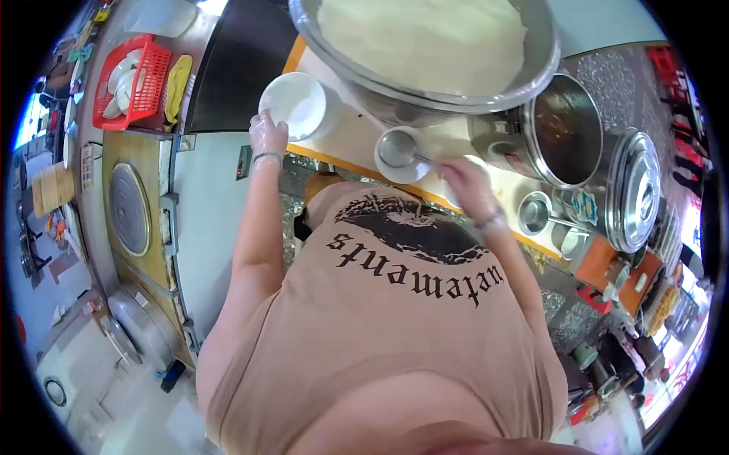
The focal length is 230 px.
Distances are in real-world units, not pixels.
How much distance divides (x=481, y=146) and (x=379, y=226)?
0.606 meters

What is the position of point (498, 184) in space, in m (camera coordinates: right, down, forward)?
(0.479, -0.167, 0.724)

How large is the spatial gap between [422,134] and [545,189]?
521mm

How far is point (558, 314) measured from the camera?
5.251ft

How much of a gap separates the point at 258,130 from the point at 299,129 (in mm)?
138

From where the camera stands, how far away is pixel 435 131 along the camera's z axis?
64.6 cm

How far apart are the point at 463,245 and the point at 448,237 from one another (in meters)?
0.020

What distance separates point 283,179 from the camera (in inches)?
54.38

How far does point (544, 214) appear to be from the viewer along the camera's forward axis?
72.6 cm

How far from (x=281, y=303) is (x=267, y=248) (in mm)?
194

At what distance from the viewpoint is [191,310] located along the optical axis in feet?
2.894

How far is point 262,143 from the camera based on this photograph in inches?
15.42

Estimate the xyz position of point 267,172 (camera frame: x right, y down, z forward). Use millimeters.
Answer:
(-169, -103, 377)

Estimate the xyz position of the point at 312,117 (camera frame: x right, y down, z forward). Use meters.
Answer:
(-0.122, -0.269, 0.495)

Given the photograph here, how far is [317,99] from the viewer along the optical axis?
481mm

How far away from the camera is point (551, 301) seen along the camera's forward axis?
1.627 meters

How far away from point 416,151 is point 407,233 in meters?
0.501

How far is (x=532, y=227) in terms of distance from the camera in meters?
0.761
